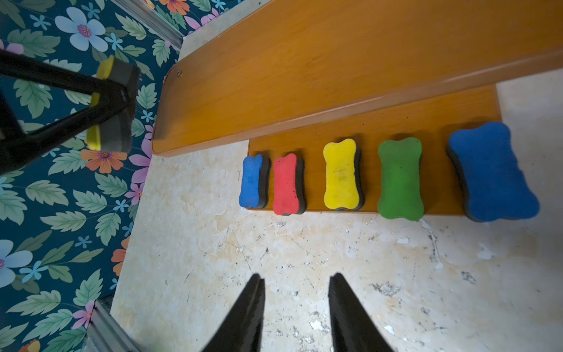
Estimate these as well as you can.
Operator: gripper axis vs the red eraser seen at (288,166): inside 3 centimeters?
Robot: yes
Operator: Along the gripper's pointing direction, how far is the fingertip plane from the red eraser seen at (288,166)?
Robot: 16.2 centimeters
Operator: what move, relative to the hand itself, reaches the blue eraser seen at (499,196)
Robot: 15.1 centimeters to the right; 0.9 centimeters up; 5.9 centimeters forward
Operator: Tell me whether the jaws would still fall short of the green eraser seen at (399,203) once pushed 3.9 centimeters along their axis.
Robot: yes
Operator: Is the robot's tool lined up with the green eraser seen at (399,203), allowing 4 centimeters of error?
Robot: no
